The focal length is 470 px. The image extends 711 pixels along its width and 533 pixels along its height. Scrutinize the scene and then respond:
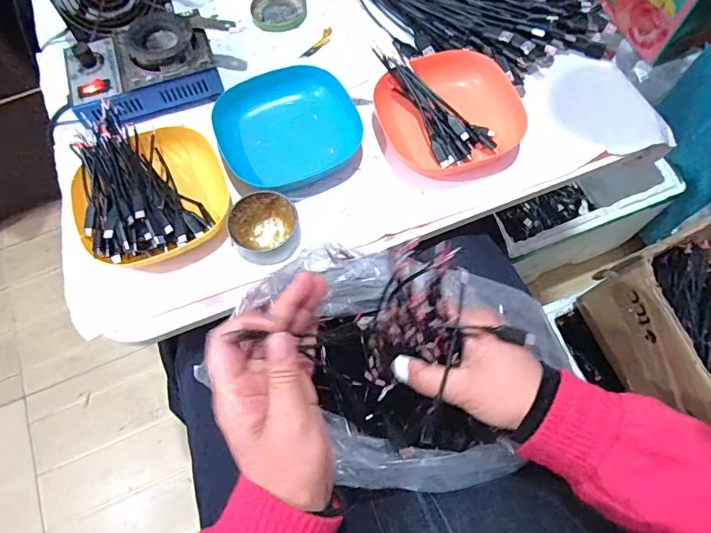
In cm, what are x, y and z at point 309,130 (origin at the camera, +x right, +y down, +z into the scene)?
(-4.8, -14.0, 48.6)

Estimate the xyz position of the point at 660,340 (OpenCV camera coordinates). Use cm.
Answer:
(35.1, 8.5, 54.3)

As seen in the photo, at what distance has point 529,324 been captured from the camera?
0.363m

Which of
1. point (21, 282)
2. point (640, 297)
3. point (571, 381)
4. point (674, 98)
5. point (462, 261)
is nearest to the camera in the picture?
point (571, 381)

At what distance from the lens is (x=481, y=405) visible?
0.328 metres

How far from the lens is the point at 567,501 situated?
0.352 metres

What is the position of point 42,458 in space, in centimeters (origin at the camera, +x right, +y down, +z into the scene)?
(-57.0, 35.0, 86.0)

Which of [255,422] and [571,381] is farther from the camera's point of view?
[571,381]

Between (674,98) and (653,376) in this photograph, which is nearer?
(653,376)

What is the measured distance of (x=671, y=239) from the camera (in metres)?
0.555

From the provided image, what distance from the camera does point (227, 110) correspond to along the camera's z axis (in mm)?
485

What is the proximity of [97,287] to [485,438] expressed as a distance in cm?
36.3

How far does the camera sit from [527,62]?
20.04 inches

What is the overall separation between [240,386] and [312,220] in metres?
0.206

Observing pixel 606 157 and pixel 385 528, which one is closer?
pixel 385 528

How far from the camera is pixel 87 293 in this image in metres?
0.429

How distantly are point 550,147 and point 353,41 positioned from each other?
254 millimetres

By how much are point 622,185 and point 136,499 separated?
110.6 centimetres

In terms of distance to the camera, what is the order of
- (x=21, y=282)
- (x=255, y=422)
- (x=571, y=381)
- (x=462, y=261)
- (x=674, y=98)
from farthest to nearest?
(x=21, y=282) → (x=674, y=98) → (x=462, y=261) → (x=571, y=381) → (x=255, y=422)

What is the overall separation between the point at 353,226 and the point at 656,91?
0.756 metres

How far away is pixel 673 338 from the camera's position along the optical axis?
0.526 metres

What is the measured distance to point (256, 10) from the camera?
57.1 cm

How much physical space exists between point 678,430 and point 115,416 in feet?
3.000
